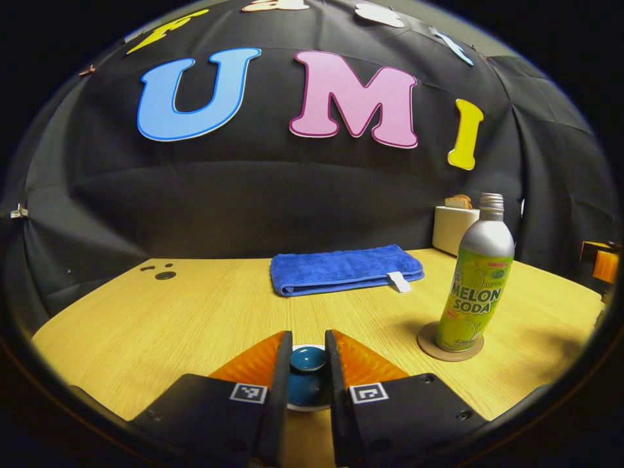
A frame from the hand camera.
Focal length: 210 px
1. Is the white toaster at column 454, row 228 at a shallower depth than the folded blue towel at column 345, row 270?
No
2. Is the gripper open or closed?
Open
3. How far is the round brown coaster at column 432, row 344 from where the picture was taken?
17.2 centimeters, roughly.
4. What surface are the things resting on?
A light wooden table
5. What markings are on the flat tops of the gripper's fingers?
Each finger has a square black-and-white marker on it.
6. Hey, which is nearer the camera, the wooden table at column 153, row 325 or the spot at column 309, row 359?
Pretty sure it's the spot at column 309, row 359.
